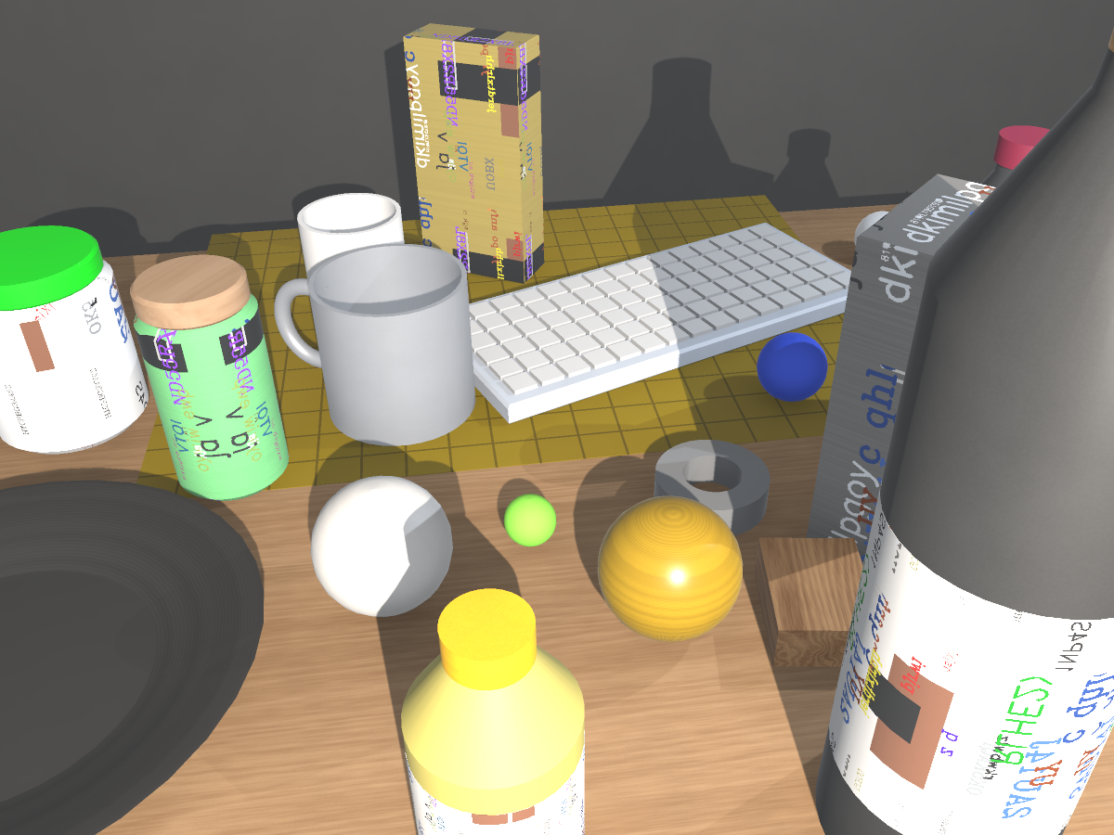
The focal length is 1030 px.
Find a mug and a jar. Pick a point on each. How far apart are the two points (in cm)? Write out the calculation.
Mug: at (389, 354), depth ~ 57.4 cm
Jar: at (63, 344), depth ~ 56.8 cm
Difference in the image plane ~ 18.0 cm
Depth difference = 57.4 - 56.8 = 0.6 cm
Distance = sqrt(difference in the image plane**2 + depth difference**2) = sqrt(18.0**2 + 0.6**2) = 18.0 cm
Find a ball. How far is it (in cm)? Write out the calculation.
Position in the image: (669, 569)
Edges: (670, 495), (670, 641)
Apparent size = 641 - 495 = 146 px
Real size ~ 6.4 cm
Distance = focal length * real size / apparent size = 1030 * 6.4 / 146 = 45.2 cm
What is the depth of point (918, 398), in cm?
28.7
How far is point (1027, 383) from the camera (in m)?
0.251
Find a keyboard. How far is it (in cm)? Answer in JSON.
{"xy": [647, 317], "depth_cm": 69.7}
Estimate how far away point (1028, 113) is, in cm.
117.9
